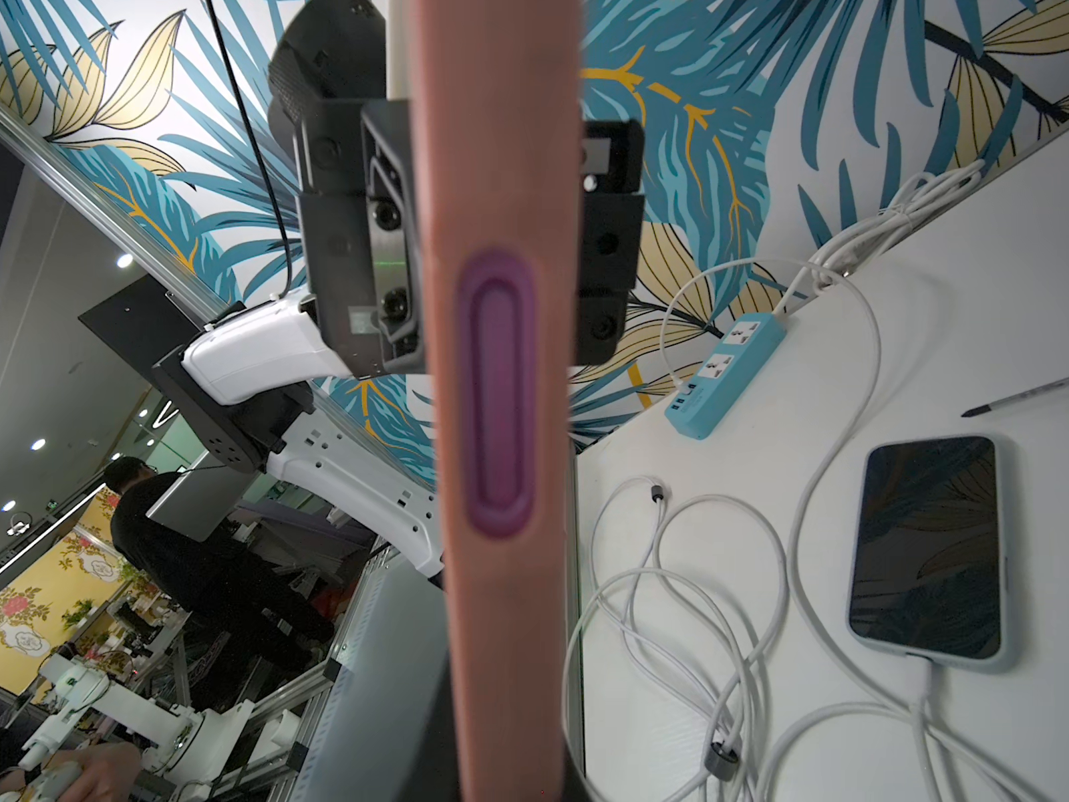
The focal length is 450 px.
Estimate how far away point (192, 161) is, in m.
0.628
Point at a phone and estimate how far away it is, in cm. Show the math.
Position in the image: (928, 583)
Endpoints: (927, 440), (927, 656)
Size in the image = 656 − 440 = 216 px
Physical size ≈ 14.5 cm
Distance from the camera = focal length × physical size ÷ size in the image = 450 × 14.5 ÷ 216 = 30.2 cm
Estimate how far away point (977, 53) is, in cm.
46.8
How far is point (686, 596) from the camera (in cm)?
40.8
